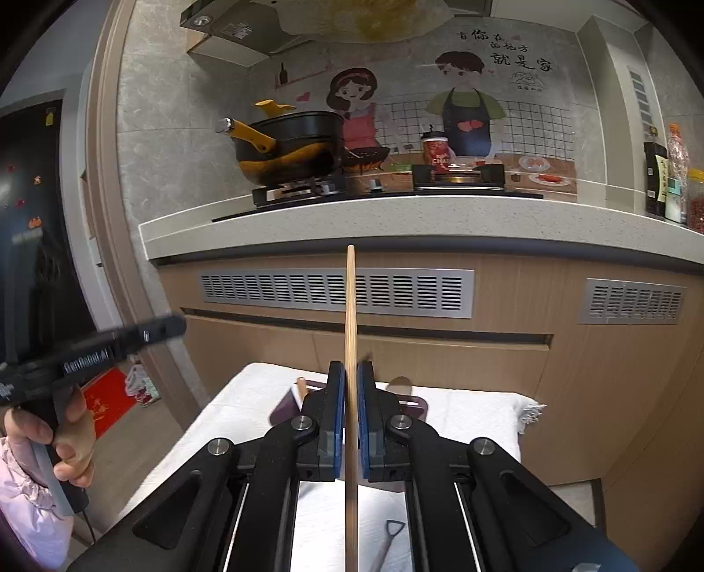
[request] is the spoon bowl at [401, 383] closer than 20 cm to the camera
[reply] Nope.
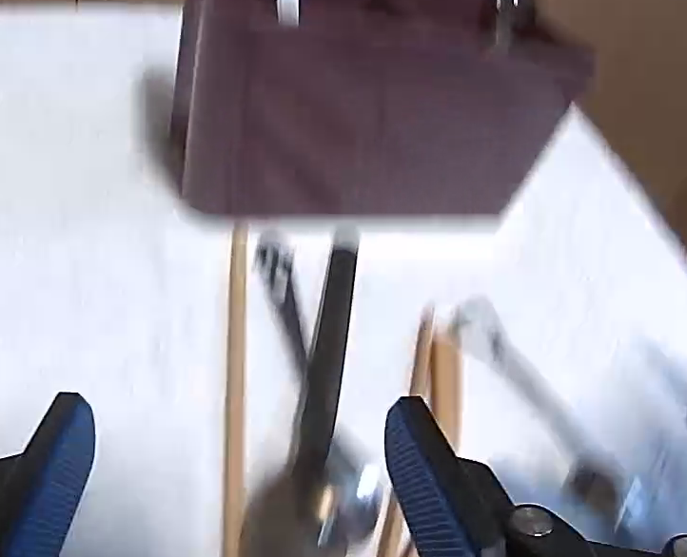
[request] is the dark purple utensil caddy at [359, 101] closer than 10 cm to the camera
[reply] Nope.
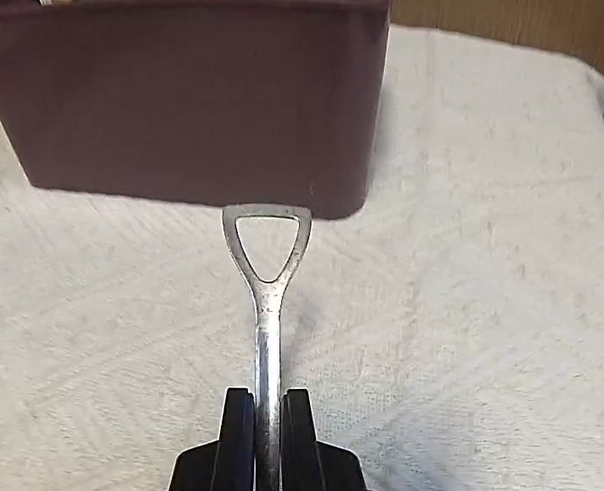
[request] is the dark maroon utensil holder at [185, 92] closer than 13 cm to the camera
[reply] Nope.
